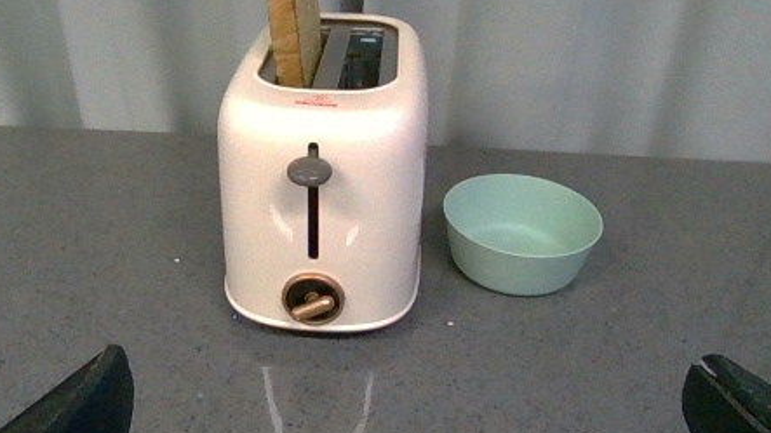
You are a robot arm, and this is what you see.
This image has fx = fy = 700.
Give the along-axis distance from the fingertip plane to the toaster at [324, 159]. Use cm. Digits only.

27.5

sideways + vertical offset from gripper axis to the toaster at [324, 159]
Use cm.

left by 1.7, down by 8.9

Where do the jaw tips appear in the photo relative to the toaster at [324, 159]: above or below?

below

